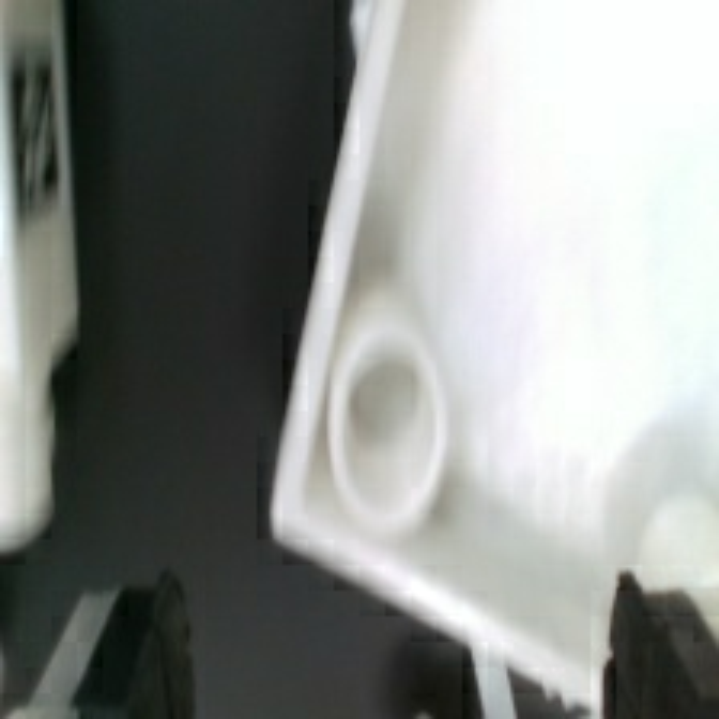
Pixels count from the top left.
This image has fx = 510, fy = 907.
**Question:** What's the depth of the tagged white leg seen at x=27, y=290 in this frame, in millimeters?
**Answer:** roughly 144mm

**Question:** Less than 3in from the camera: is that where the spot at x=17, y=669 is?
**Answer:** nope

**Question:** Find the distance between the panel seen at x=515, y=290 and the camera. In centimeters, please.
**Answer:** roughly 17cm

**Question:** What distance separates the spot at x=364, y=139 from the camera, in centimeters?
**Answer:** roughly 16cm

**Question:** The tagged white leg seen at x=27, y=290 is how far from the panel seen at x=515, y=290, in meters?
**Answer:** roughly 0.15m

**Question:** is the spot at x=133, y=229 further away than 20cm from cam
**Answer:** nope

